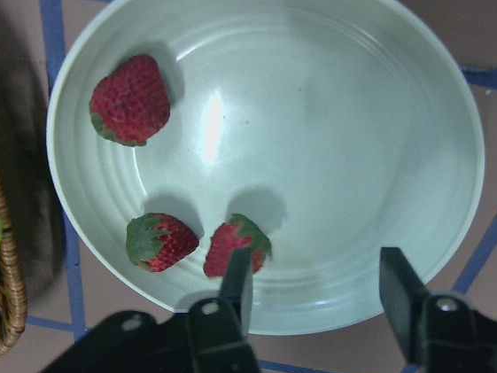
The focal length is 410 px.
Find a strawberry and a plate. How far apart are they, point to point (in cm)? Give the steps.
Strawberry: pixel (129, 104), depth ≈ 16.6 cm
Plate: pixel (324, 122), depth ≈ 19.2 cm
Gap across the image ≈ 8.1 cm
Depth gap = 19.2 - 16.6 = 2.6 cm
Straight-line distance = sqrt(gap across the image^2 + depth gap^2) = sqrt(8.1^2 + 2.6^2) = 8.5 cm
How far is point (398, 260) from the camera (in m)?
0.14
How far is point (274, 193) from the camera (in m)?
0.21
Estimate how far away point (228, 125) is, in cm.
19.6
